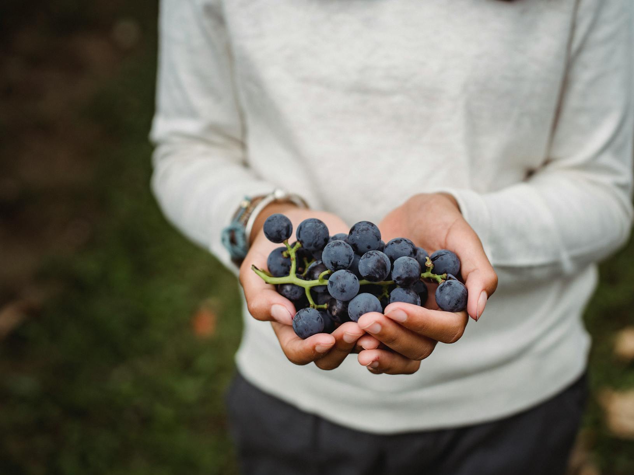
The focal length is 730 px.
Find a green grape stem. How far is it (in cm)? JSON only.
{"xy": [323, 280], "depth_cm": 48.8}
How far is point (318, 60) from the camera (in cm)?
57.4
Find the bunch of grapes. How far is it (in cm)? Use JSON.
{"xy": [353, 272], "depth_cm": 49.6}
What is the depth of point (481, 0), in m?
0.547
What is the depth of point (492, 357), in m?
0.608
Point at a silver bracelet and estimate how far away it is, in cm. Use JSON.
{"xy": [248, 220], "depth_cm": 57.0}
